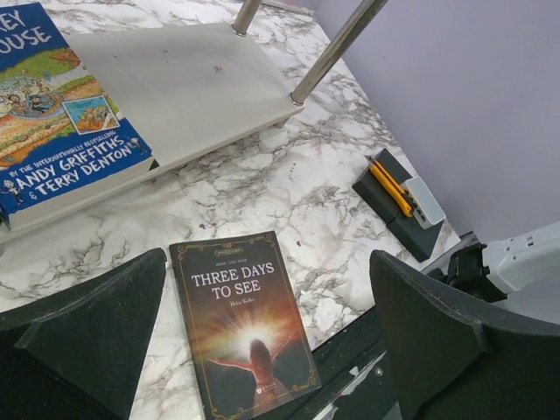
1. Between the spot at pixel (430, 234) and the spot at pixel (31, 291), how far is it, in inches? No need to be exact.
Approximately 26 in
2. Between the spot at pixel (486, 70) and the spot at pixel (199, 355), how far is it, in inches? No need to be exact.
Approximately 30 in
3. Between the spot at pixel (63, 168) and the spot at pixel (269, 403), how far is it, in inches? No need to be exact.
Approximately 13 in
4. I want to know how far the spot at pixel (269, 403) is from the camera. Answer in inches. No need to be exact.
Approximately 15 in
